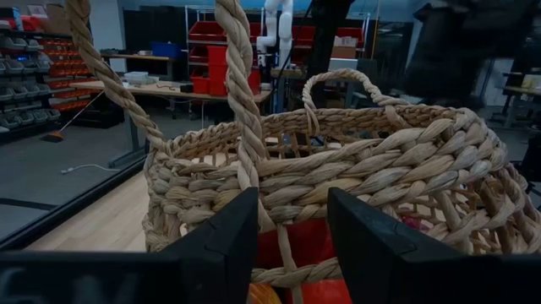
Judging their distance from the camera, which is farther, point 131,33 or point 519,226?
point 131,33

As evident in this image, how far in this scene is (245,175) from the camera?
129 mm

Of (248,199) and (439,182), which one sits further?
(439,182)

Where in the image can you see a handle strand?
(254, 160)

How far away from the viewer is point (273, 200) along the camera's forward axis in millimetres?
125

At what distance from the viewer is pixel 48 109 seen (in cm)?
336.0

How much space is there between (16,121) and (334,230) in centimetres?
410.7

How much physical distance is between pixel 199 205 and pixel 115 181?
472 millimetres

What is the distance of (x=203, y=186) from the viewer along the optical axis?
0.473 ft

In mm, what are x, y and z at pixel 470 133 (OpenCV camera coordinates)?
(103, -11, 141)

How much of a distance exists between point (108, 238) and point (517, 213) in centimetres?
45.0

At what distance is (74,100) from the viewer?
3664 mm

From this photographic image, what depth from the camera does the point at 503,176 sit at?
0.144 m

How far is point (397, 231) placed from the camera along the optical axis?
6.9 centimetres

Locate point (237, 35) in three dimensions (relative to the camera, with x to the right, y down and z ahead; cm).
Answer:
(-1.5, -5.1, 11.6)

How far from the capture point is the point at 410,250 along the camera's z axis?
0.060 metres

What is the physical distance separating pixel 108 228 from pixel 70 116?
4.061m

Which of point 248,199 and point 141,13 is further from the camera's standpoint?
point 141,13
